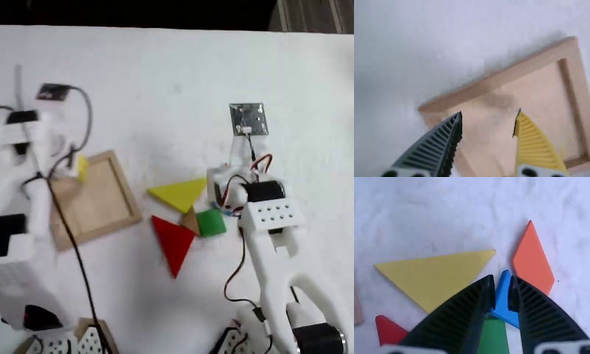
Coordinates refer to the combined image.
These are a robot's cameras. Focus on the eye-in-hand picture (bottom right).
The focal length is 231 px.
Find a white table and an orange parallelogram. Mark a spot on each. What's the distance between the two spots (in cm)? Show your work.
White table: at (585, 187), depth: about 18.3 cm
Orange parallelogram: at (534, 259), depth: about 17.8 cm
Offset in the image plane: about 7.0 cm
Depth offset = 18.3 - 17.8 = 0.5 cm
Total distance = sqrt(offset in the image plane^2 + depth offset^2) = sqrt(7.0^2 + 0.5^2) = 7.0 cm
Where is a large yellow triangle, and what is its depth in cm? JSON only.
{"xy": [438, 275], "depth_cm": 18.4}
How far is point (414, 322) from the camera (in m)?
0.184
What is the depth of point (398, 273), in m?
0.187
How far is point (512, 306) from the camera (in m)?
0.122
